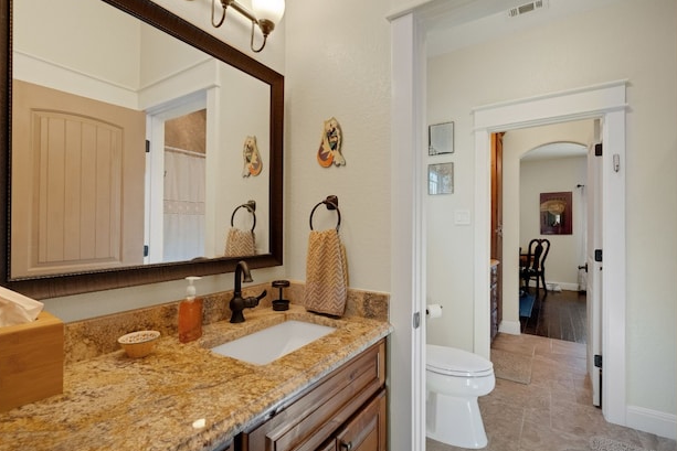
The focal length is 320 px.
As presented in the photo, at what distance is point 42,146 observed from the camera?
2.79 ft

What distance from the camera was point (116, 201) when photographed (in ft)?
3.29

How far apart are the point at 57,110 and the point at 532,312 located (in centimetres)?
530

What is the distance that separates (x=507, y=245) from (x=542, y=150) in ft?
9.37

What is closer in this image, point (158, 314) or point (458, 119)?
point (158, 314)

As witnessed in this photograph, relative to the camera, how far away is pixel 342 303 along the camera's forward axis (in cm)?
134

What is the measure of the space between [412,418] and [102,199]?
4.36ft

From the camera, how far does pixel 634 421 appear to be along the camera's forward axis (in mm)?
1990

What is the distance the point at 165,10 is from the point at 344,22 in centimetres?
72

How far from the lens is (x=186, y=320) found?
105cm

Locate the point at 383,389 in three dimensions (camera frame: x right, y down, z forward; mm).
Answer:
(175, 638, 1250)

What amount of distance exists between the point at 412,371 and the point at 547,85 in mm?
2304

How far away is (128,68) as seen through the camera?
1.03 meters

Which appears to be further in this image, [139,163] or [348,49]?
[348,49]

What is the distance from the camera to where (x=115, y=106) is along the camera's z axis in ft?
3.30

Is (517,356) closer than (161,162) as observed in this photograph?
No

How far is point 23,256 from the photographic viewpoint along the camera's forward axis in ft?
2.70

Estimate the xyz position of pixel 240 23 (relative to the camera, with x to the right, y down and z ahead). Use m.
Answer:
(-0.42, -0.86, 1.37)

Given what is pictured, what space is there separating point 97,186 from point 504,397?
2712 millimetres

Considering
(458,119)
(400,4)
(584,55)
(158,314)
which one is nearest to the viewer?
(158,314)

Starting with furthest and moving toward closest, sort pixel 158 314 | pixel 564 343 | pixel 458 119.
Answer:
pixel 564 343 > pixel 458 119 > pixel 158 314

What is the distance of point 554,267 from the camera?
6447 mm

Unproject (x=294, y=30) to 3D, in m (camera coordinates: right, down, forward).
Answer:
(-0.22, -0.96, 1.58)
